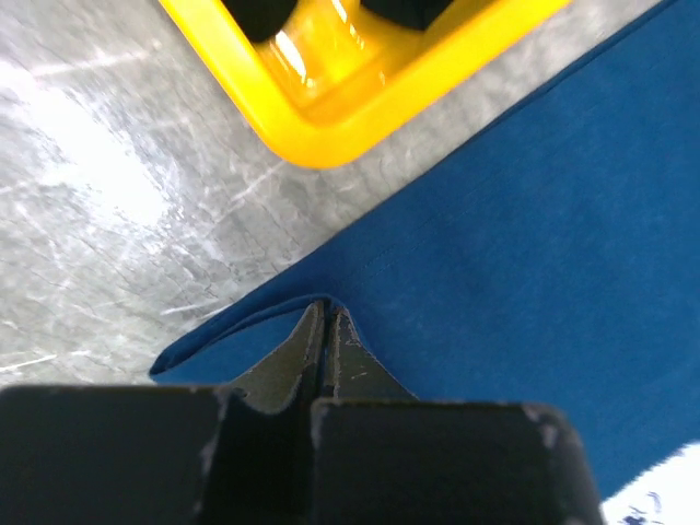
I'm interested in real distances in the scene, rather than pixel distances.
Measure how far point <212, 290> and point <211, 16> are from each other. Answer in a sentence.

I'd say 114 millimetres.

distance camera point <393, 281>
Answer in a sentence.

Point <393, 281> sits about 201 millimetres away.

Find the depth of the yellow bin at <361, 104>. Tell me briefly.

Roughly 114 millimetres from the viewpoint.

